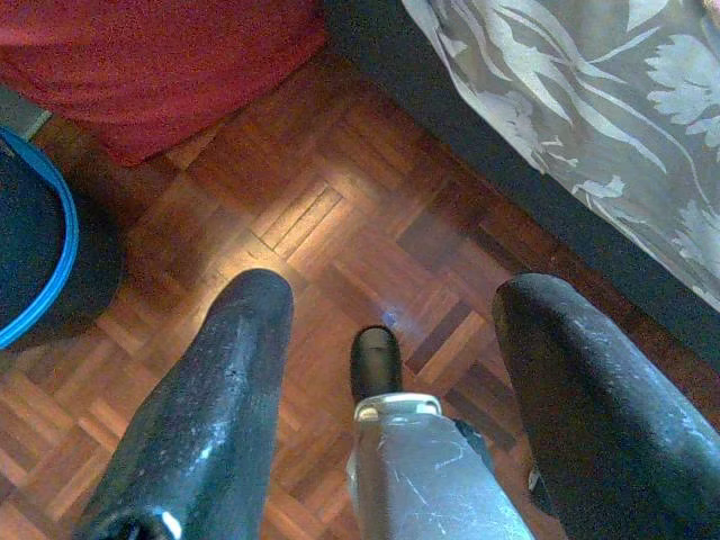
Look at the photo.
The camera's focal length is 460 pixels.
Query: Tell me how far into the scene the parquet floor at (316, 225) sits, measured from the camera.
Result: 0.668 m
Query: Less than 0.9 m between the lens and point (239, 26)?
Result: Yep
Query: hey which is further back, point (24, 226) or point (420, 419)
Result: Point (24, 226)
